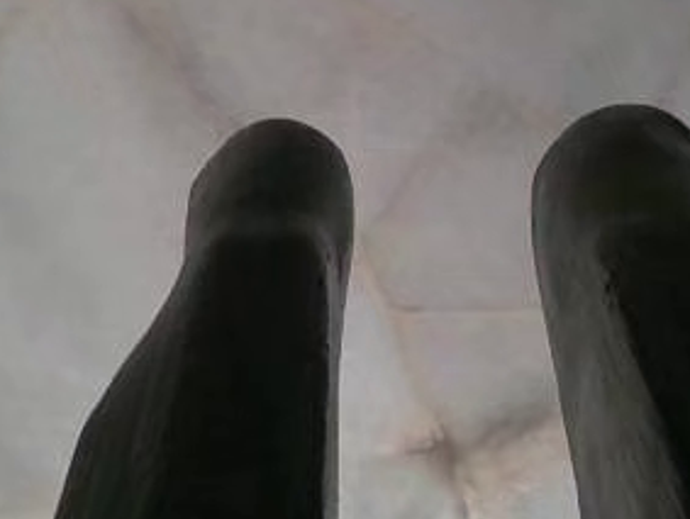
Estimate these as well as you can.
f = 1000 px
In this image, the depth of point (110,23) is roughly 584 millimeters.
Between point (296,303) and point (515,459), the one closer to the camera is point (296,303).
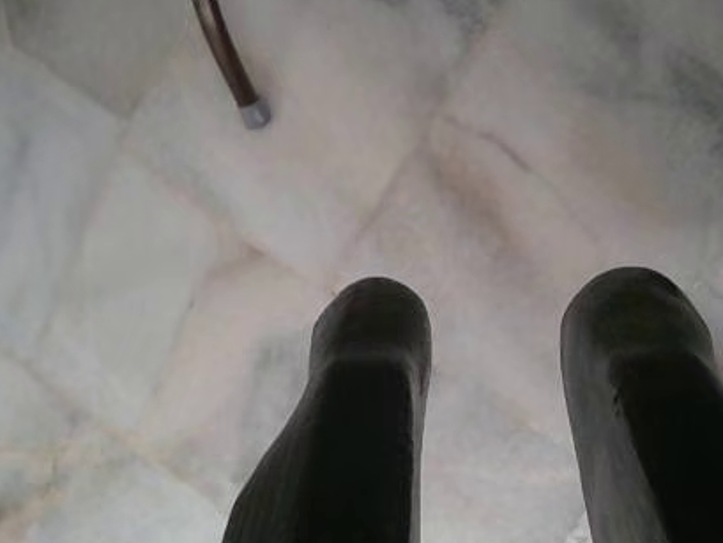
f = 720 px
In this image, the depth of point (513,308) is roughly 594 millimeters.
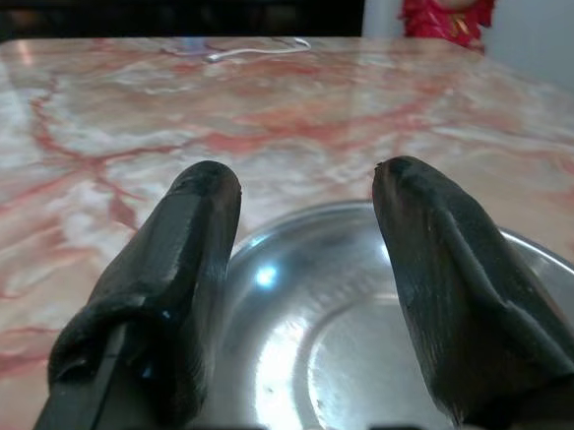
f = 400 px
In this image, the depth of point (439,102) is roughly 506 millimeters.
